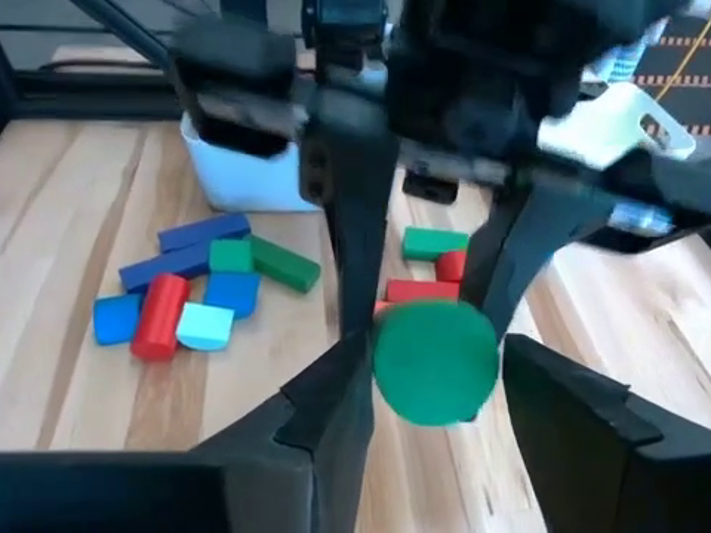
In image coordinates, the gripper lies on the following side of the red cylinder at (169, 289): right.
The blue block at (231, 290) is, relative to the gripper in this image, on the left.
